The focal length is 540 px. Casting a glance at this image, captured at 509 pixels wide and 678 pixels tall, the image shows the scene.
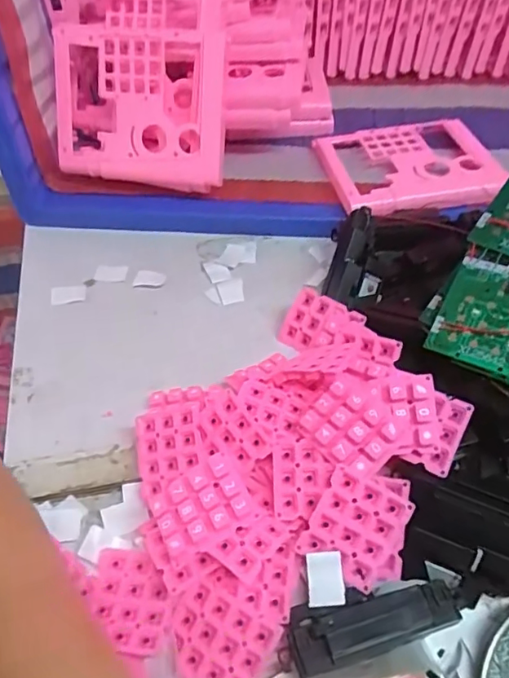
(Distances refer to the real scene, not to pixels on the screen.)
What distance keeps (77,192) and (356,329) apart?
0.328 metres

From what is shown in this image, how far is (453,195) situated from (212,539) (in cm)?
38.4

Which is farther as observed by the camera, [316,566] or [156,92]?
[156,92]

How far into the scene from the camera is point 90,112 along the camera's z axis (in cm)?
54.8

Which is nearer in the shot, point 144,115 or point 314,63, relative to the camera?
point 144,115

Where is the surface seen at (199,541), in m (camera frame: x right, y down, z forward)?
(-0.032, 0.119, 0.319)

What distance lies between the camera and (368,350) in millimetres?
394

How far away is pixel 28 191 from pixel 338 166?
1.026 feet

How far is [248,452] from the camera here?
35.4 centimetres

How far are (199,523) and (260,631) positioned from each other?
68mm

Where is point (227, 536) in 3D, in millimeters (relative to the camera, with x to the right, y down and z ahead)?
(-16, 117, 321)

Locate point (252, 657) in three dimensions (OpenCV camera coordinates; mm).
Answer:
(-1, 177, 302)

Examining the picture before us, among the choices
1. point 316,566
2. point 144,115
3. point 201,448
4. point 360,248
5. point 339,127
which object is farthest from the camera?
point 339,127

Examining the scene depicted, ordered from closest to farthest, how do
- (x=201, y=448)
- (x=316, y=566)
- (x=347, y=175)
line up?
1. (x=316, y=566)
2. (x=201, y=448)
3. (x=347, y=175)

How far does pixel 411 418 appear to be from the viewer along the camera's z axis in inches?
13.70

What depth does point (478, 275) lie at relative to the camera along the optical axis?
38.2 centimetres

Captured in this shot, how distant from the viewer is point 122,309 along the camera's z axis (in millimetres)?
483

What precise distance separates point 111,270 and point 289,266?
166 mm

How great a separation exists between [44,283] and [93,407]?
146mm

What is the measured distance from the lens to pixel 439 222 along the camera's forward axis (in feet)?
1.623

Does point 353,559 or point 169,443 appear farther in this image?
point 169,443

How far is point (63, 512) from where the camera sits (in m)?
0.365

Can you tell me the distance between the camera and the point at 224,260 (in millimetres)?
515
